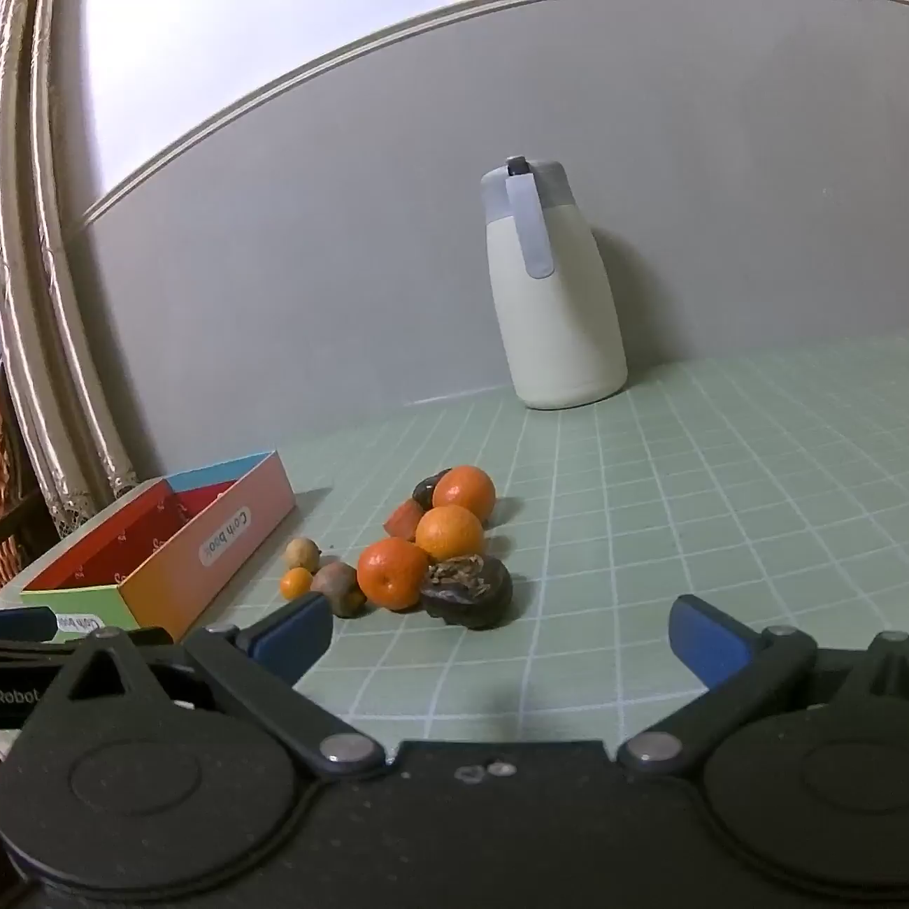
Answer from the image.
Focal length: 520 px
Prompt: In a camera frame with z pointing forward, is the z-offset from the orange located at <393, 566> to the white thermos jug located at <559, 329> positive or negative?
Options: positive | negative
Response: positive

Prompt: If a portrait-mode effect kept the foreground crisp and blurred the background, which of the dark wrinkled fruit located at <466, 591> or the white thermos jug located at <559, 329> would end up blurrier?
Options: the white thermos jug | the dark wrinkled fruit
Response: the white thermos jug

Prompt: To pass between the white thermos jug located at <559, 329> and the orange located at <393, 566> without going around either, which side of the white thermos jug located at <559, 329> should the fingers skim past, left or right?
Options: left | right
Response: left

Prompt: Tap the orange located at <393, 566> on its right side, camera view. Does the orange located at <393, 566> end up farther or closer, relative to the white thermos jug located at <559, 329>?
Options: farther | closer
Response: farther

